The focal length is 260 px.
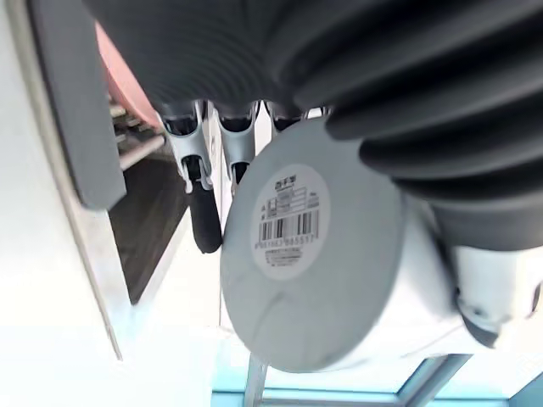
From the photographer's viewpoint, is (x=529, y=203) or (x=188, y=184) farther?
(x=188, y=184)

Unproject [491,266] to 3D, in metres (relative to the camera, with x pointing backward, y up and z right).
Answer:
(-0.061, -0.013, 0.050)

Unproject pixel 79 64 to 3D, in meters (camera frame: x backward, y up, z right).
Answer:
(-0.123, 0.070, -0.096)

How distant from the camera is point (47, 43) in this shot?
0.10 m

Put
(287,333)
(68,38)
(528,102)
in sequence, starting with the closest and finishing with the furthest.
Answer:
1. (528,102)
2. (287,333)
3. (68,38)

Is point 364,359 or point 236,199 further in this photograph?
point 236,199

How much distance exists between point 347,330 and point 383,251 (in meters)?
0.03

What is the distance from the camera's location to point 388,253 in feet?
0.21

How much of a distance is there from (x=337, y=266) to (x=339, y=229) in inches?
0.45

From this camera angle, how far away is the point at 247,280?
10.7cm

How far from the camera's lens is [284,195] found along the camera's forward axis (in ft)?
0.33

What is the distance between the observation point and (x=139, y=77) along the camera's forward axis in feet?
0.26

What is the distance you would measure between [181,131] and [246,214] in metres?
0.05

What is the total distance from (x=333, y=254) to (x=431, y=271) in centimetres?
2.6

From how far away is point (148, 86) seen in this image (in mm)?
83

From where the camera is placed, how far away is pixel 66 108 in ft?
0.39

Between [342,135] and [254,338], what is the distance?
82 mm

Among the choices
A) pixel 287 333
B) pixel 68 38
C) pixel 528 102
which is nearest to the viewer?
pixel 528 102

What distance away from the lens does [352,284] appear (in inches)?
2.88

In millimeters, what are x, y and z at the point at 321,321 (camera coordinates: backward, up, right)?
(-79, -34, 13)

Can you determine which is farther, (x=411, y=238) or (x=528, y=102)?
(x=411, y=238)

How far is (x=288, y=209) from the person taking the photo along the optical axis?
0.10 metres
